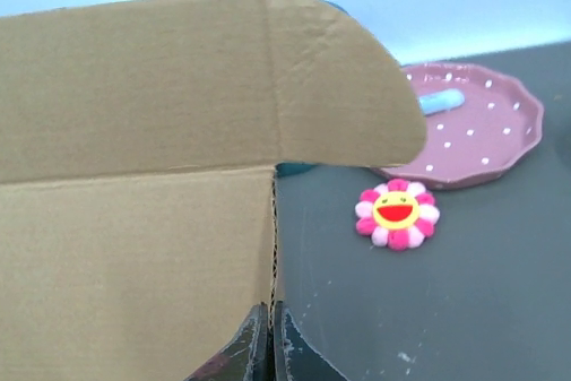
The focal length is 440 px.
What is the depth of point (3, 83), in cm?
15.3
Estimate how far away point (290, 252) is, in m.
0.40
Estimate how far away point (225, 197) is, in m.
0.17
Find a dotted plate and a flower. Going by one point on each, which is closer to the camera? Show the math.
Dotted plate: at (478, 140), depth ≈ 43.4 cm
Flower: at (398, 214), depth ≈ 38.1 cm
Comparison: 38.1 < 43.4
Closer: flower
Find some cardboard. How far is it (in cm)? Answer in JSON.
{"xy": [104, 143], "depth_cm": 16.4}
